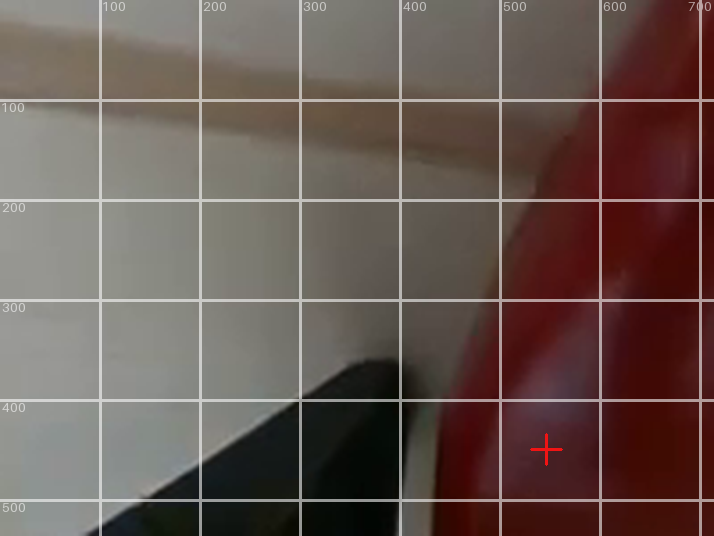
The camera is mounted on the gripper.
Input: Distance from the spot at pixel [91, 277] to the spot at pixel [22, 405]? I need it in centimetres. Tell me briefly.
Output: 1.5 centimetres or so.
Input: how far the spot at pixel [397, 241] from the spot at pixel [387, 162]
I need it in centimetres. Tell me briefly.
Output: Roughly 0.7 centimetres.
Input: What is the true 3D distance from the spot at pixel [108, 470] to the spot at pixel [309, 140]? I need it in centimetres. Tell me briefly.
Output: Roughly 3.7 centimetres in a straight line.
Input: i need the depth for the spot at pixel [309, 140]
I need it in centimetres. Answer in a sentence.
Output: I'd say 9.5 centimetres.
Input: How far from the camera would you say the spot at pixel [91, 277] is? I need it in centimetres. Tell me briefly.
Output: 10.1 centimetres or so.
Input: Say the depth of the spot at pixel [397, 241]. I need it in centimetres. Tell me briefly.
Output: About 9.8 centimetres from the camera.
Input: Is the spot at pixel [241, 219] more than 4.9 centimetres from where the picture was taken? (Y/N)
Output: Y
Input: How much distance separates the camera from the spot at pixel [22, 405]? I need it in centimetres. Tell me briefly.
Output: Depth: 10.8 centimetres.
